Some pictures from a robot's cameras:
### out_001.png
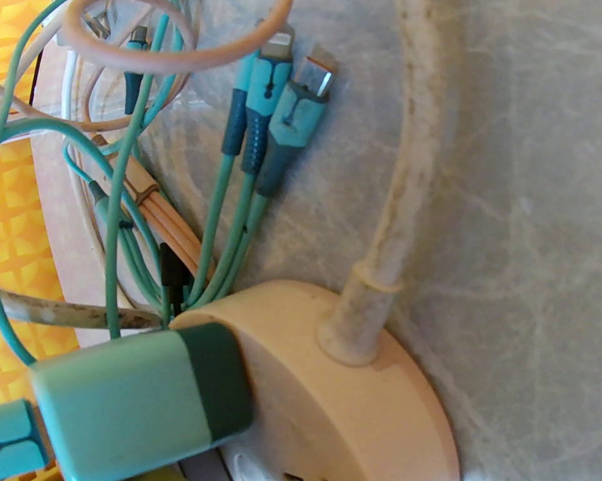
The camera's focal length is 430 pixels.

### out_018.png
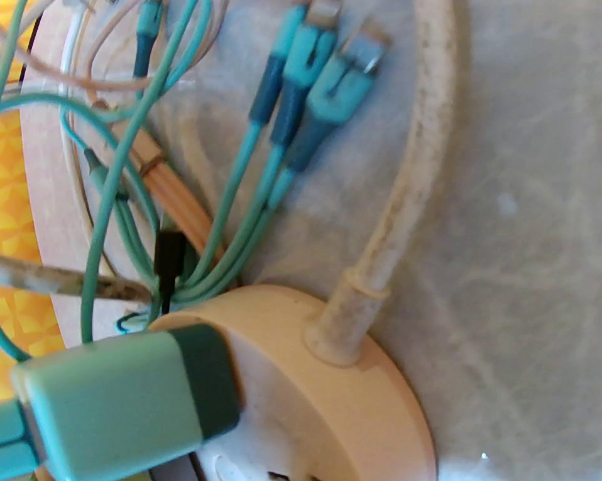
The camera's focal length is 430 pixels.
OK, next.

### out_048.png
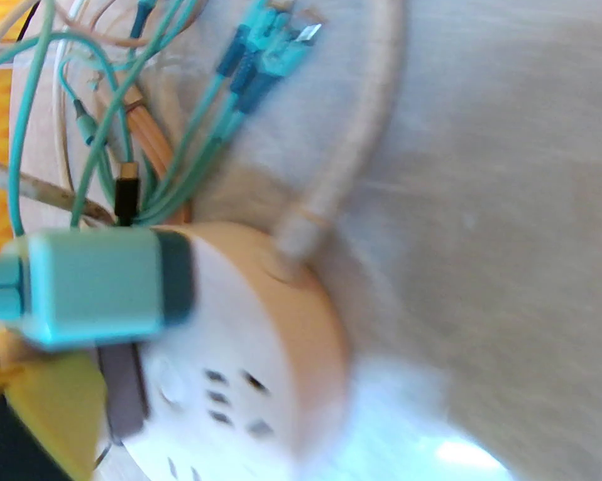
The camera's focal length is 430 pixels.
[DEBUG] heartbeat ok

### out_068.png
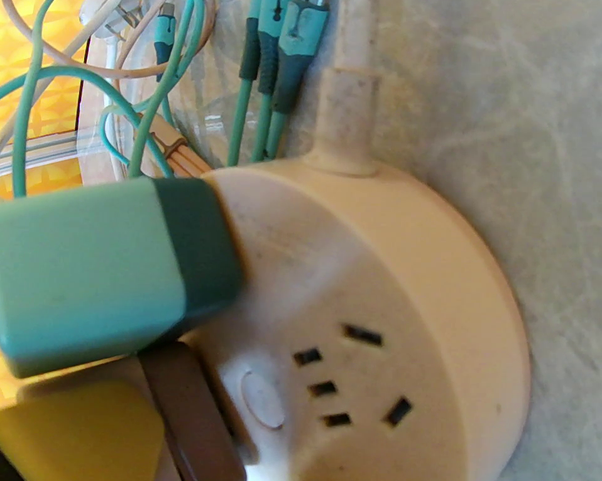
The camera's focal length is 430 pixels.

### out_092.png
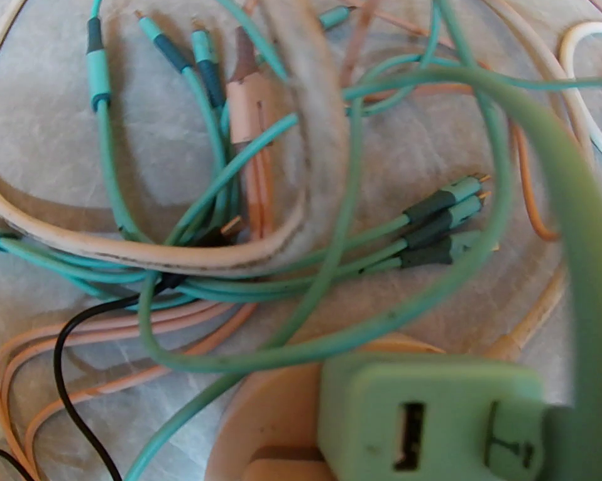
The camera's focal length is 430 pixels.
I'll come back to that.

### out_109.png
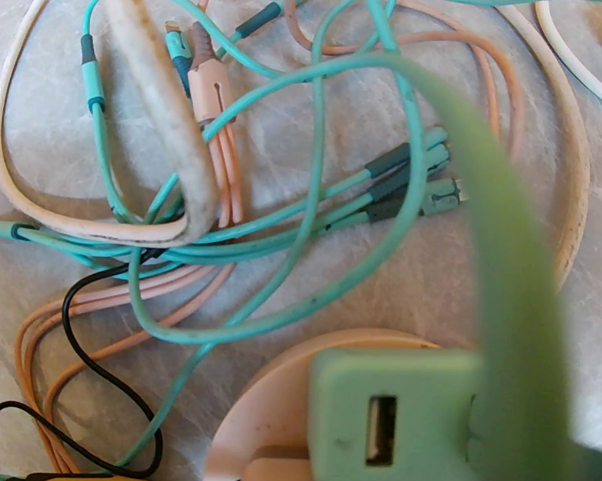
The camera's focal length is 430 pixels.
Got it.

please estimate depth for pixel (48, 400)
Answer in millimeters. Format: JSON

{"result_mm": 149}

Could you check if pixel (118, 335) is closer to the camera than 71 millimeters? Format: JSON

{"result": false}

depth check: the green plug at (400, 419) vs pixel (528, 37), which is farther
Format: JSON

{"result": "pixel (528, 37)"}

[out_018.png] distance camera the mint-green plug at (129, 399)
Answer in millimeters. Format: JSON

{"result_mm": 71}

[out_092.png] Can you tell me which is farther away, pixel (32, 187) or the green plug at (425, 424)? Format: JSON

{"result": "pixel (32, 187)"}

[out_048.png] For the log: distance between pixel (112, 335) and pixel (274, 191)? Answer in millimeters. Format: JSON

{"result_mm": 66}

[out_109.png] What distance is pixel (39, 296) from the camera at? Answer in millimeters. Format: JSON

{"result_mm": 157}

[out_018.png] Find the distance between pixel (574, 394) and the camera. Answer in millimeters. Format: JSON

{"result_mm": 64}

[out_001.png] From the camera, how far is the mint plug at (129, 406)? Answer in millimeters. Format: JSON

{"result_mm": 71}

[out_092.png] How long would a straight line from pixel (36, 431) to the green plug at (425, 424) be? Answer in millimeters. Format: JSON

{"result_mm": 143}

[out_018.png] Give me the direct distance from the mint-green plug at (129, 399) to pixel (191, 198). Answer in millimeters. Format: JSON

{"result_mm": 78}

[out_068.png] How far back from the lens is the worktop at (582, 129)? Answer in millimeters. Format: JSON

{"result_mm": 53}

